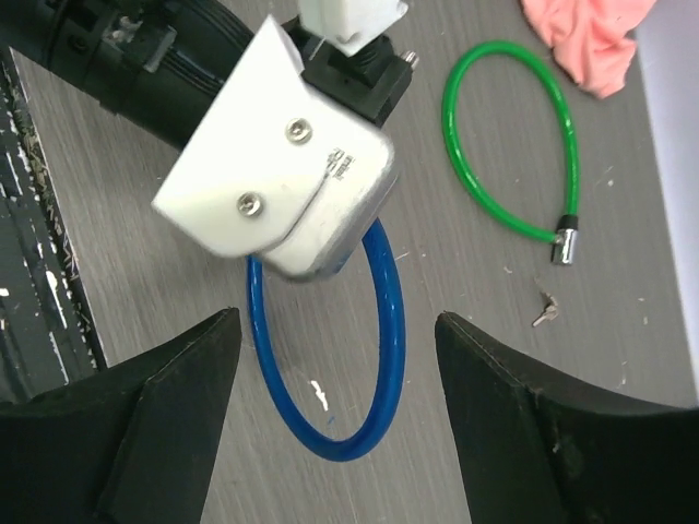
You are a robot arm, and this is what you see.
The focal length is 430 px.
Query: camera to pixel x=668, y=86 distance pls
[millimetres] Number only.
Result: 574
Query: Pixel x=156, y=427 vs pixel x=305, y=299, which is nearer the lens?
Result: pixel x=156, y=427
Query: What's the range from the camera to pixel x=237, y=166? [millimetres] Number only.
Result: 100
Query: Pixel x=72, y=328 and pixel x=230, y=157: distance? [millimetres] Number only.
Result: 272
Query: Is it pixel x=230, y=157 or pixel x=568, y=439 that's farther from the camera?
Result: pixel x=230, y=157
Query: Pixel x=72, y=328 — depth? [millimetres] Number only.
Result: 304
Query: How long would a straight line from pixel x=668, y=86 to pixel x=237, y=166 be? [millimetres] Number only.
Result: 699
